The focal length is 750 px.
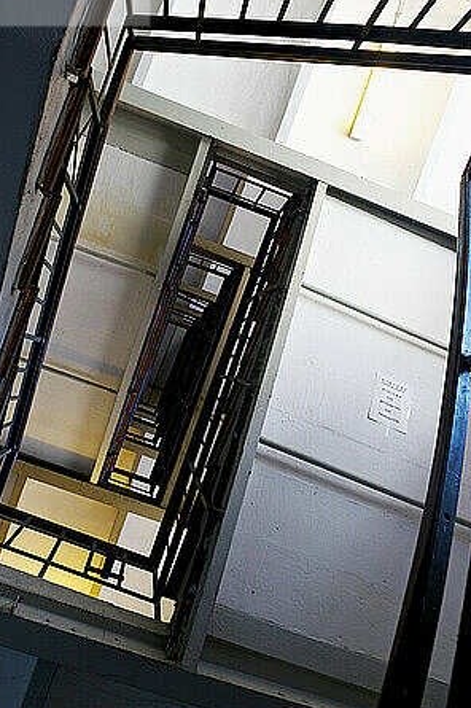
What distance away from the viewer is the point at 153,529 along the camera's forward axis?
7.59 metres

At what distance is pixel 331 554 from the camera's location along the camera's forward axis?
3.04 meters

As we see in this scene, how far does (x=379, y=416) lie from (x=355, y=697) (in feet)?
3.83

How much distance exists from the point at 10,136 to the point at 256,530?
1.95 m

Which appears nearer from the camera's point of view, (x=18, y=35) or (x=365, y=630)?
(x=18, y=35)

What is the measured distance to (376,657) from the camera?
291 centimetres

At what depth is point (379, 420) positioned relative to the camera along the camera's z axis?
10.8 feet

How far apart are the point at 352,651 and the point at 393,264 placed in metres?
1.74

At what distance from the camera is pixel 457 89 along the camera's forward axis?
15.3 feet

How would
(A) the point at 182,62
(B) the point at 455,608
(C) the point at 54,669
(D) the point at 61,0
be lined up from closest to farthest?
(D) the point at 61,0 < (C) the point at 54,669 < (B) the point at 455,608 < (A) the point at 182,62

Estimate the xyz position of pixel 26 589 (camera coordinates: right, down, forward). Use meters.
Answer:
(-0.73, 0.82, 2.56)

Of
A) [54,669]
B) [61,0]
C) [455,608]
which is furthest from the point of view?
[455,608]

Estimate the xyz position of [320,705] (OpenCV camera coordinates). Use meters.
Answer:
(0.31, 1.26, 2.64)

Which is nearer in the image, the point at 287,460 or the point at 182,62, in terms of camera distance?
the point at 287,460

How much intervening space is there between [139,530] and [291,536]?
478 centimetres

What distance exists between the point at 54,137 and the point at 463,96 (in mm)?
3525

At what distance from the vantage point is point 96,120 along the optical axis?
90.8 inches

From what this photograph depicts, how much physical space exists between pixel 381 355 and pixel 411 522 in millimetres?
756

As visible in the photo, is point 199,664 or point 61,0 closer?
point 61,0

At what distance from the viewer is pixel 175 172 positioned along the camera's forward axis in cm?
356

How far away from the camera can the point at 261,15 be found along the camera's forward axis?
4.25 m

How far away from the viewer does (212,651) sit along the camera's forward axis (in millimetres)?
2719

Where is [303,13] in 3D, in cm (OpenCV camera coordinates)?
(38, -194, 434)
